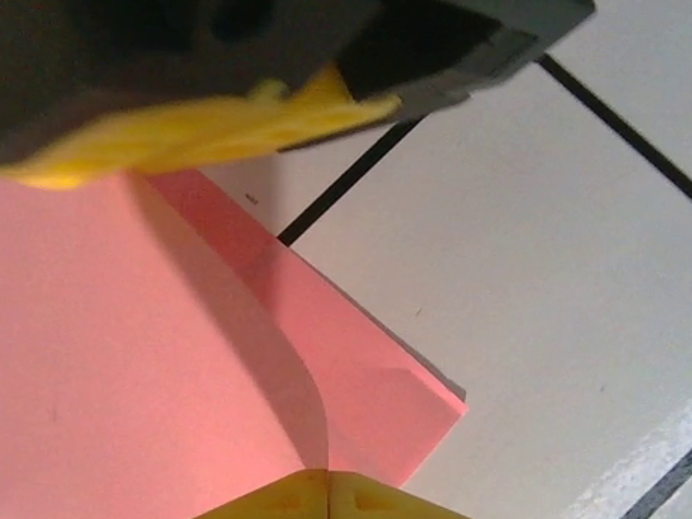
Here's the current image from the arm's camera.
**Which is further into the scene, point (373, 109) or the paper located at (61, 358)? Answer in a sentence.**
Comparing how far point (373, 109) and the paper located at (61, 358) are from the camera, the farther is the paper located at (61, 358).

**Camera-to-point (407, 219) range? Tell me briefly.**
The camera's distance to point (407, 219) comes out to 14.5 centimetres.

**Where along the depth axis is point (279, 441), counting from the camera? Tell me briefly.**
The z-distance from the camera to point (279, 441) is 13.8 centimetres.

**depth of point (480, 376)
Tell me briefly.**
The camera's distance to point (480, 376) comes out to 13.9 centimetres.

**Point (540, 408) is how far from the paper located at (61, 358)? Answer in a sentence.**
The distance of the paper located at (61, 358) from point (540, 408) is about 11.6 centimetres.

